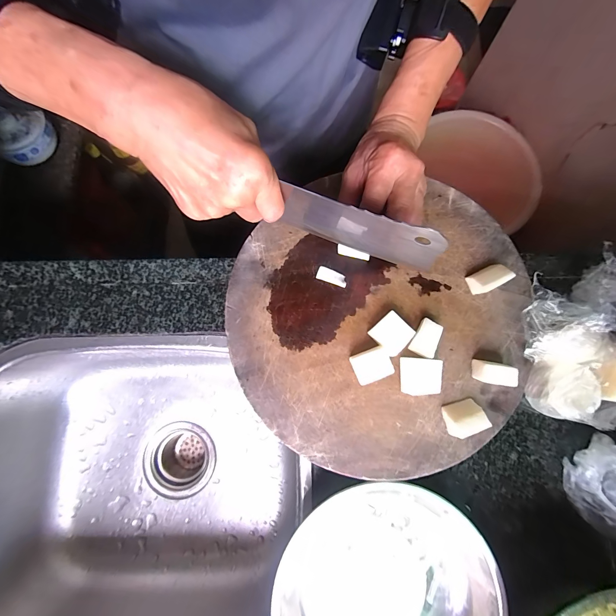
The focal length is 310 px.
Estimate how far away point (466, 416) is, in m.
0.273
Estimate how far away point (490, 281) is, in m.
0.290
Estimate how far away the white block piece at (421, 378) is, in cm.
29.2
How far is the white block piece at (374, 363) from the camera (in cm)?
29.1
